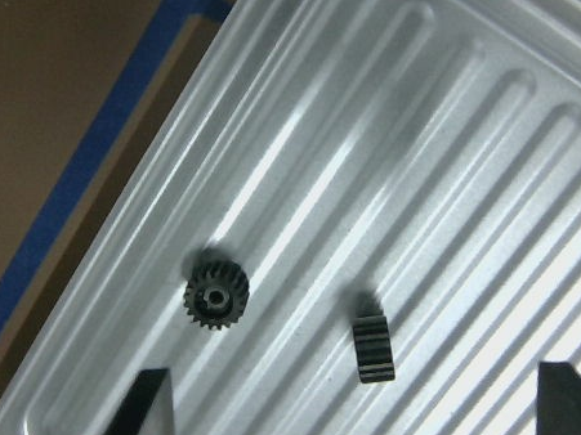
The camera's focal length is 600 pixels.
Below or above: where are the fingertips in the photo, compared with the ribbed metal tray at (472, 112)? below
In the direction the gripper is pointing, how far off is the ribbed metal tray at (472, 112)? 41 millimetres
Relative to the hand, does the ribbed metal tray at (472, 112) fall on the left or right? right
